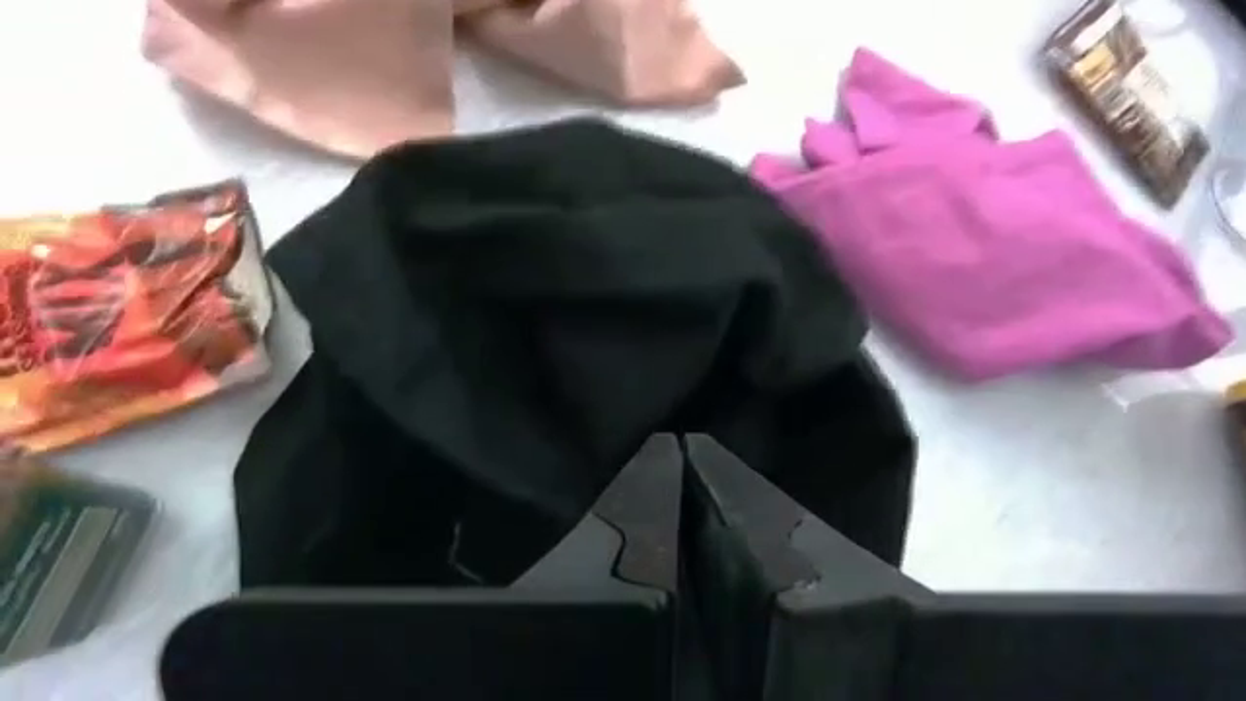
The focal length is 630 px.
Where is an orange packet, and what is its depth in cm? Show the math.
Location: (117, 322)
Edge pixels: (112, 206), (147, 418)
Span in the image = sqrt((147 - 112)**2 + (418 - 206)**2) = 215 px
True span ~ 6.7 cm
Depth = focal length * true span / span in the image = 630 * 6.7 / 215 = 19.6 cm
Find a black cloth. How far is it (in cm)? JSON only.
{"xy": [565, 351], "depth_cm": 16.0}
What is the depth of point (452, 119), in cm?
24.8
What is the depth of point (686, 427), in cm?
17.1
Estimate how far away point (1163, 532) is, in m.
0.310
